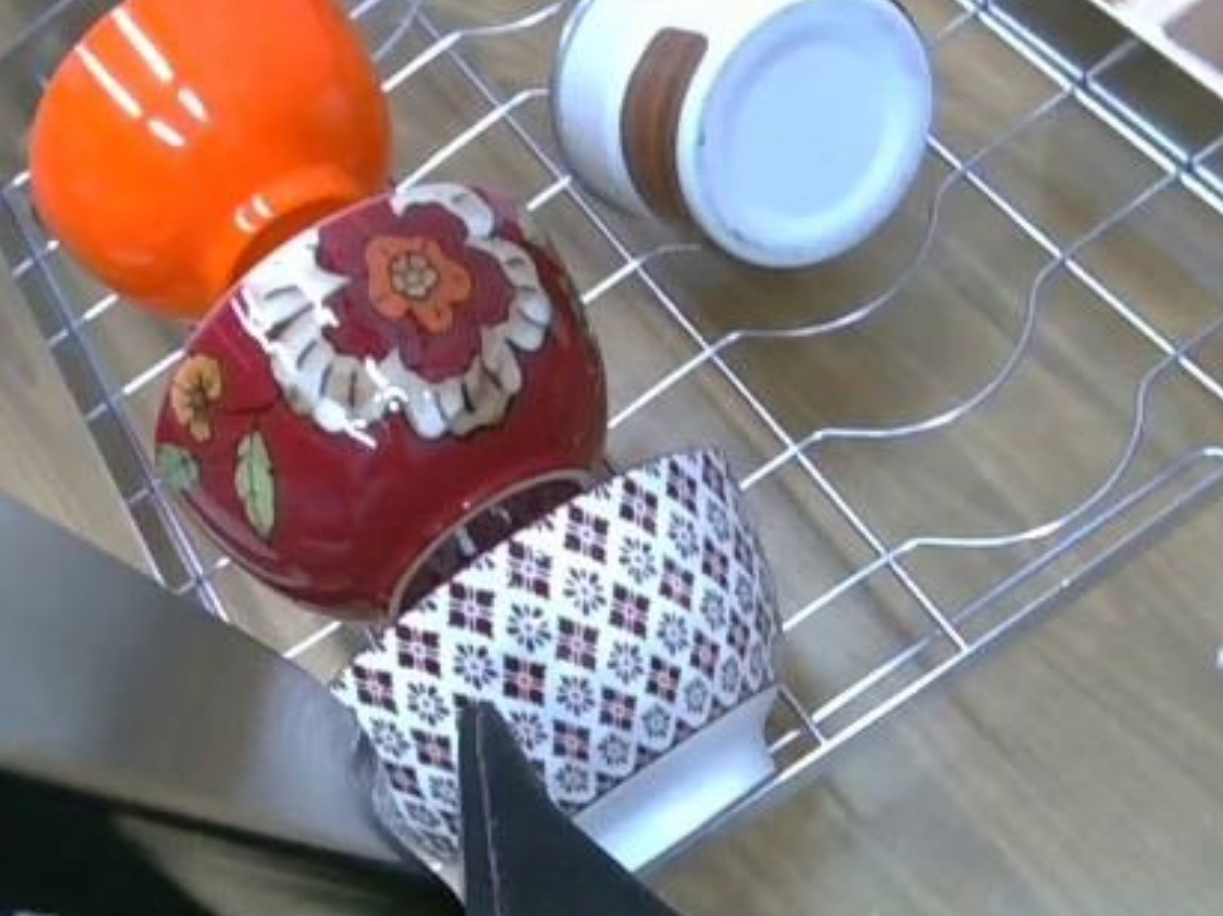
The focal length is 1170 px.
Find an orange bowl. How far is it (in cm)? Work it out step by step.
Position in the image: (212, 120)
Endpoints: (56, 233), (352, 24)
Apparent span = sqrt((352 - 56)^2 + (233 - 24)^2) = 362 px
True span ≈ 10.2 cm
Distance = focal length * true span / apparent span = 1170 * 10.2 / 362 = 33.0 cm
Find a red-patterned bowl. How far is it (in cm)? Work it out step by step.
Position in the image: (391, 397)
Endpoints: (202, 522), (566, 279)
Apparent span = sqrt((566 - 202)^2 + (522 - 279)^2) = 438 px
True span ≈ 9.7 cm
Distance = focal length * true span / apparent span = 1170 * 9.7 / 438 = 25.9 cm
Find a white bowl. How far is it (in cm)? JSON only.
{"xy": [614, 631], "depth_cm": 21.3}
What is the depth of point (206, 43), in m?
0.306
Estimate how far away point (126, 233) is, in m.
0.319
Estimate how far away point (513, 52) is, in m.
0.438
